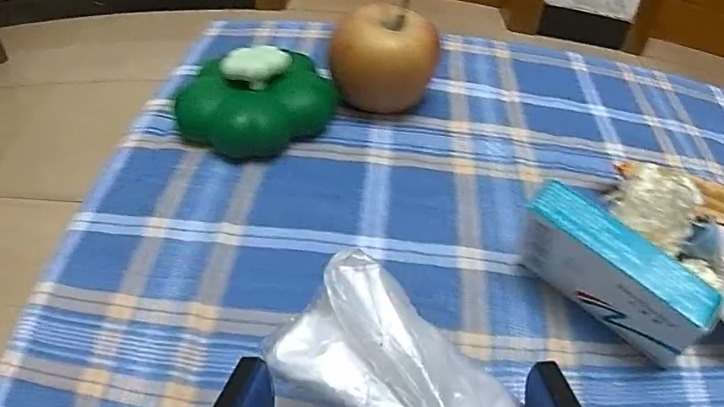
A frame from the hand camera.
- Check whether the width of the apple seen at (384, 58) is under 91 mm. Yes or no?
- Yes.
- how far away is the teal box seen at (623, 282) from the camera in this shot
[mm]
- Depth: 190 mm.
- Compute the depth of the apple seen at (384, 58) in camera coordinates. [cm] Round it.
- Its depth is about 28 cm.
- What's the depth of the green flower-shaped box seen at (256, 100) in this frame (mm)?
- Depth: 269 mm.
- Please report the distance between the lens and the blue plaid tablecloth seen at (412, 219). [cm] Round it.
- About 26 cm from the camera.
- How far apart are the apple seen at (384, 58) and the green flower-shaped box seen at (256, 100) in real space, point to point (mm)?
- Roughly 75 mm.
